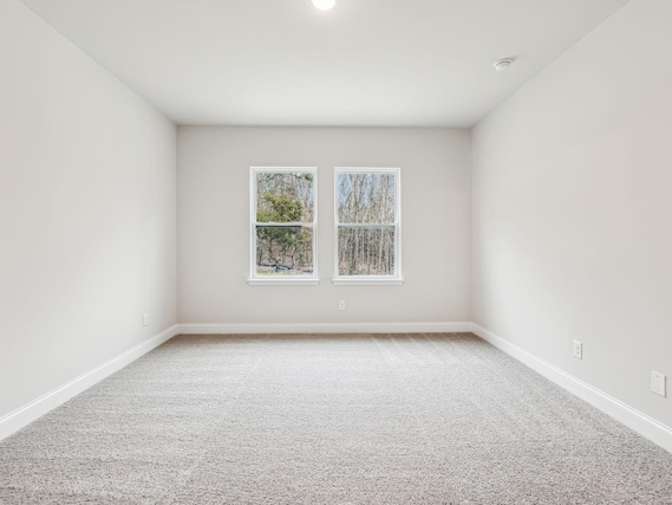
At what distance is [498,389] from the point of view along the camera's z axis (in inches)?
110

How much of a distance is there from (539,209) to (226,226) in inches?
131

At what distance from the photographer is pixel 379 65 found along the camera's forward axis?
2995mm

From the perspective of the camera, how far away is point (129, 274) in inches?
136

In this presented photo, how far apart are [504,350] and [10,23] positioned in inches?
179

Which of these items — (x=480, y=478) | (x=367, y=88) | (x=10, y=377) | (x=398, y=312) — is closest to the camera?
(x=480, y=478)

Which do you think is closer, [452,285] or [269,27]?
[269,27]

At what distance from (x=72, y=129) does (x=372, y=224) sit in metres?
3.12

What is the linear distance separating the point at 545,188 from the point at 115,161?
11.9 ft

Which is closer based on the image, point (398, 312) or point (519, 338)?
point (519, 338)

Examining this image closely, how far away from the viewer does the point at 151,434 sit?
6.96 feet

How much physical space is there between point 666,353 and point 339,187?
3.44m

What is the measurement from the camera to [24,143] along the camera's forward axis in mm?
2241

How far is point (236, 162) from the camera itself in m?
4.54

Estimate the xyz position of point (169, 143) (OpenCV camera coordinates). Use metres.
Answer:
(-1.91, -1.25, 4.31)

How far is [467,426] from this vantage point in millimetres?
2226

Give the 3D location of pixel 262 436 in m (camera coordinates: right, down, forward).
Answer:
(-0.41, 1.03, 2.10)

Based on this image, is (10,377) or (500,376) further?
(500,376)

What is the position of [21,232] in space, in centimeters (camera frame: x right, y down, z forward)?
(-186, -12, 222)

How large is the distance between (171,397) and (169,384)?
0.93ft

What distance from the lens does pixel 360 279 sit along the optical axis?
4.63m

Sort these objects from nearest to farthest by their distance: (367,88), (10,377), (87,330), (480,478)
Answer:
(480,478), (10,377), (87,330), (367,88)

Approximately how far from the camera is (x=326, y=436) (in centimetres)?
209
